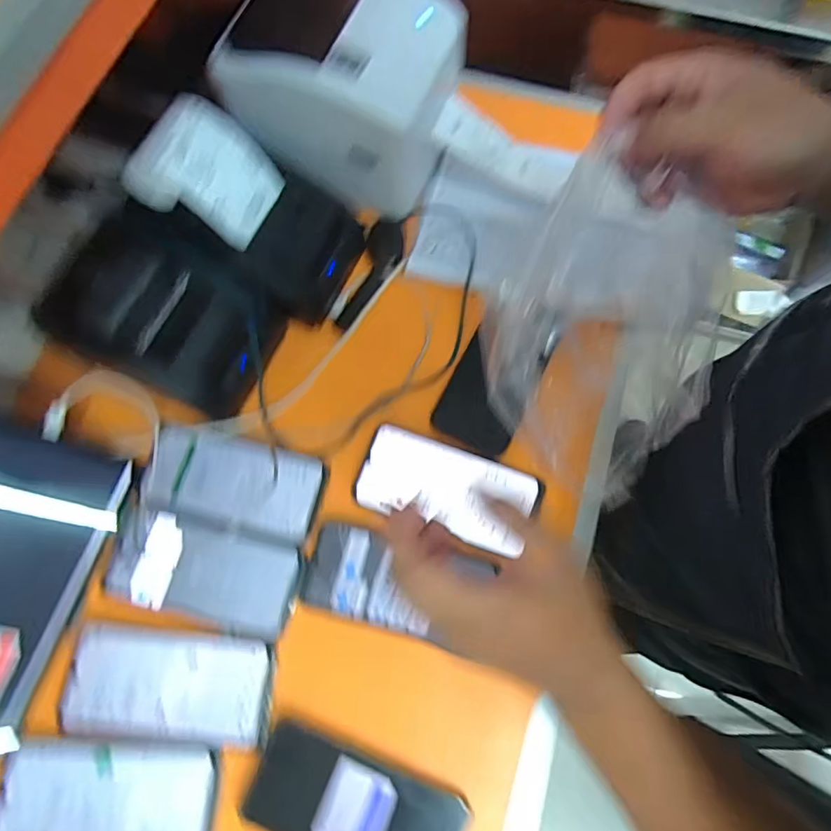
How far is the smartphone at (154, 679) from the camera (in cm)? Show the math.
Edges: (67, 678), (271, 697)
Actual span parallel to the image plane ≈ 17.1 cm
Span in pixels = √((271 - 67)² + (697 - 678)²) = 205 px
Focal length ≈ 510 px
Depth = focal length · actual span / span in pixels = 510 · 17.1 / 205 = 42.5 cm
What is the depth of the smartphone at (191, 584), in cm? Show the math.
Edges: (114, 551), (293, 601)
Actual span parallel to the image plane ≈ 16.7 cm
Span in pixels = √((293 - 114)² + (601 - 551)²) = 186 px
Depth = focal length · actual span / span in pixels = 510 · 16.7 / 186 = 45.8 cm
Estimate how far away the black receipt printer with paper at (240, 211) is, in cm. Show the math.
Edges: (146, 134), (346, 281)
Actual span parallel to the image plane ≈ 24.2 cm
Span in pixels = √((346 - 146)² + (281 - 134)²) = 248 px
Depth = focal length · actual span / span in pixels = 510 · 24.2 / 248 = 49.8 cm
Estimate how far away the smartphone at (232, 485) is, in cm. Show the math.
Edges: (151, 459), (317, 507)
Actual span parallel to the image plane ≈ 16.2 cm
Span in pixels = √((317 - 151)² + (507 - 459)²) = 173 px
Depth = focal length · actual span / span in pixels = 510 · 16.2 / 173 = 47.8 cm
